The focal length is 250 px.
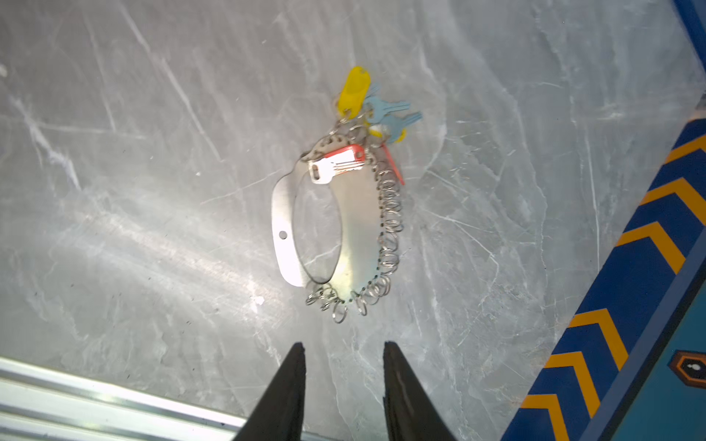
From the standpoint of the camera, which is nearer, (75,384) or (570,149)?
(75,384)

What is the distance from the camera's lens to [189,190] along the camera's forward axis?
221 millimetres

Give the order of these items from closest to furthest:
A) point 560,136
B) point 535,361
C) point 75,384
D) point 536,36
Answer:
point 75,384
point 536,36
point 560,136
point 535,361

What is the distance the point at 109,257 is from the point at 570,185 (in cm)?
54.6

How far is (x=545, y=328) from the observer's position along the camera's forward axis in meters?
0.390

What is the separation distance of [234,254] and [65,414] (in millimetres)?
203

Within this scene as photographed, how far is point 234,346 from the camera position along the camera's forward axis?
257 mm

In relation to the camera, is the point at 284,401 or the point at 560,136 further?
the point at 560,136

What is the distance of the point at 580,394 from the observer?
1.334ft

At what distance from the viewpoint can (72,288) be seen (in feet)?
0.688

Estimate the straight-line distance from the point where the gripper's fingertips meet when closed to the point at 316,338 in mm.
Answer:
207

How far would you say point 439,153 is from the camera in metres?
0.283

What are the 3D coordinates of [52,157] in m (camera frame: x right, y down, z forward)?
(-0.226, -0.040, 0.191)

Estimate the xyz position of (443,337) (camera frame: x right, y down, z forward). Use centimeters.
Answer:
(13.3, 15.7, 33.4)

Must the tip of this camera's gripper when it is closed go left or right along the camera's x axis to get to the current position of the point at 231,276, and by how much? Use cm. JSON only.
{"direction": "left", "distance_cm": 11.0}

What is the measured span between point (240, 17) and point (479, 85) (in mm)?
253

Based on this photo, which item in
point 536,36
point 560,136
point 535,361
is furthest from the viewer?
point 535,361

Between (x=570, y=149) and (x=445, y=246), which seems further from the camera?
(x=570, y=149)

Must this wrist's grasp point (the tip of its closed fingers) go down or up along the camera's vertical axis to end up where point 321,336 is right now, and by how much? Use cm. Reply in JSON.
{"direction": "down", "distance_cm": 8.2}

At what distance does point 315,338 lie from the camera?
0.281m

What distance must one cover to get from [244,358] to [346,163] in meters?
0.221

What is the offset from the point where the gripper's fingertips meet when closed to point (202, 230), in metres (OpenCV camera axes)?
(-0.130, -0.035, 0.135)

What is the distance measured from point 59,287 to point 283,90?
246 millimetres

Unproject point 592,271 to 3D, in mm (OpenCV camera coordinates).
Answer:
(399, 88, 398)

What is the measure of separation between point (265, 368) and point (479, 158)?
1.097 ft

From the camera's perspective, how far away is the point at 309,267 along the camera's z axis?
264 millimetres

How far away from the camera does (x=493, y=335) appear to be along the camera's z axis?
36.1cm
